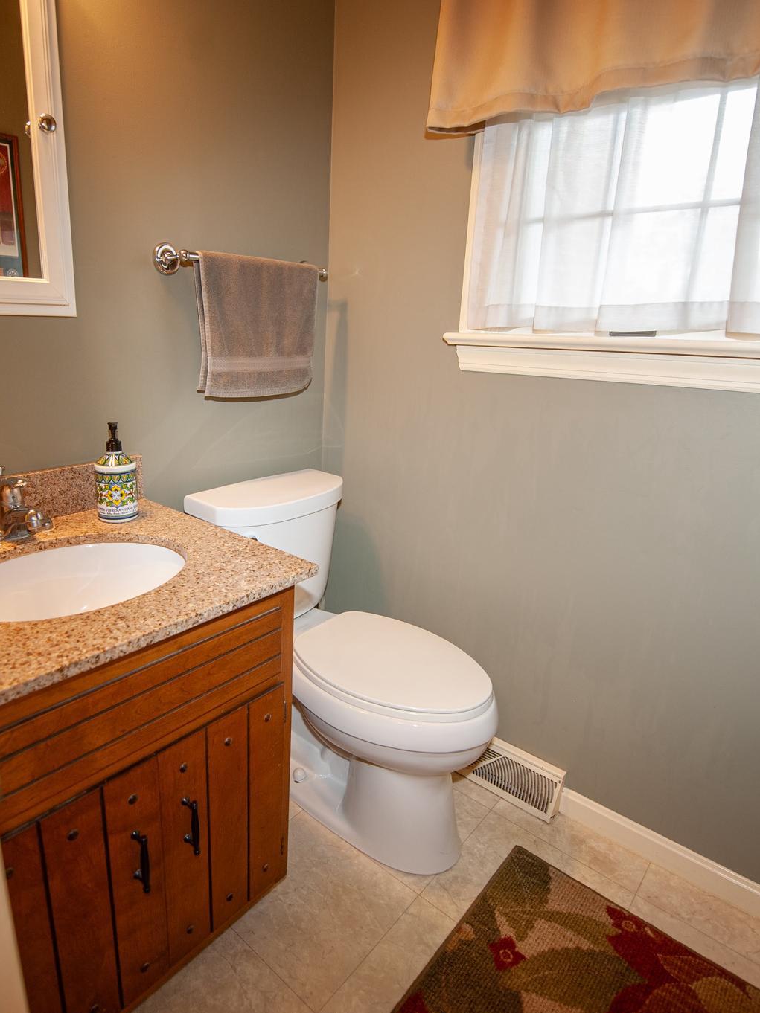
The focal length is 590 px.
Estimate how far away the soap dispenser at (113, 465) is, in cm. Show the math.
Endpoints: (115, 421), (117, 522)
Actual span ≈ 21.7 cm
Apparent span = √((117 - 115)² + (522 - 421)²) = 101 px
Distance = focal length × actual span / apparent span = 590 × 21.7 / 101 = 126.8 cm
